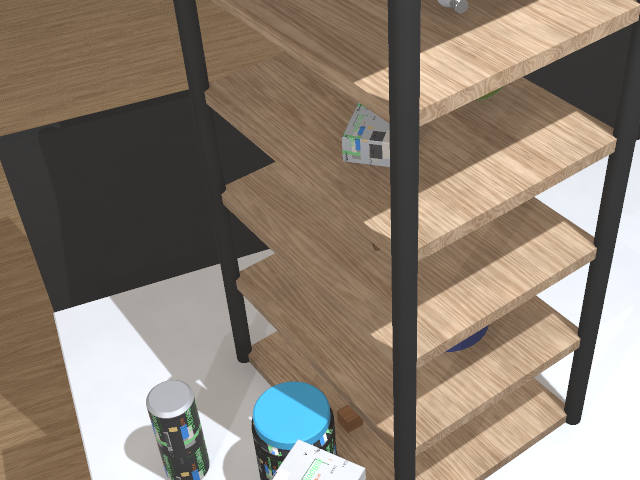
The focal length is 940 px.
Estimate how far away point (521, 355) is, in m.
1.025
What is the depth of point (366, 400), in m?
0.991
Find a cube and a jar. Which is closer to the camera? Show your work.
Cube: at (349, 418), depth ≈ 111.5 cm
Jar: at (290, 423), depth ≈ 97.7 cm
Comparison: 97.7 < 111.5
Closer to the camera: jar
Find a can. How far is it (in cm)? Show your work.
Location: (178, 430)
Edge pixels: (155, 436), (201, 426)
Apparent size = sqrt((201 - 155)^2 + (436 - 426)^2) = 47 px
True size ≈ 5.2 cm
Distance = focal length * true size / apparent size = 940 * 5.2 / 47 = 104.0 cm
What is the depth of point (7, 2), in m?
3.585
